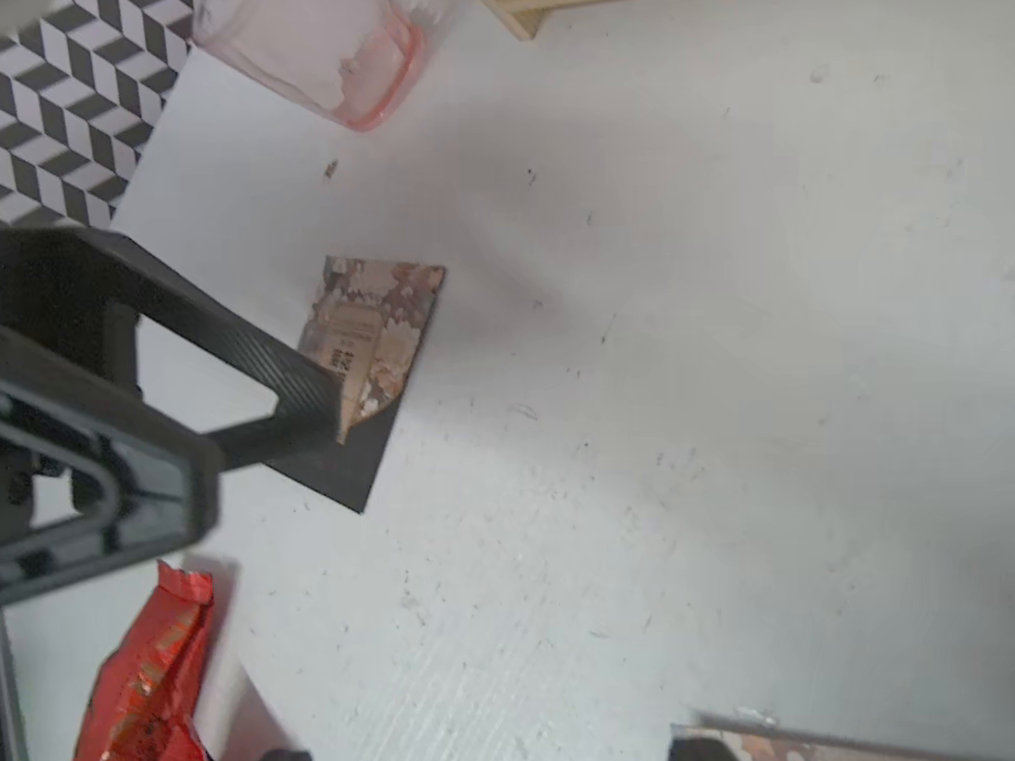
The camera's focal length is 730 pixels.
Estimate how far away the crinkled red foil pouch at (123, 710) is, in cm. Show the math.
True size ≈ 3.1 cm
Edge pixels: (89, 699), (171, 727)
Size in the image = sqrt((171 - 89)^2 + (727 - 699)^2) = 87 px
Depth = focal length * true size / size in the image = 730 * 3.1 / 87 = 26.0 cm
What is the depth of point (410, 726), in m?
0.200
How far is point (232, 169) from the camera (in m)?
0.407
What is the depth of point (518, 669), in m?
0.183
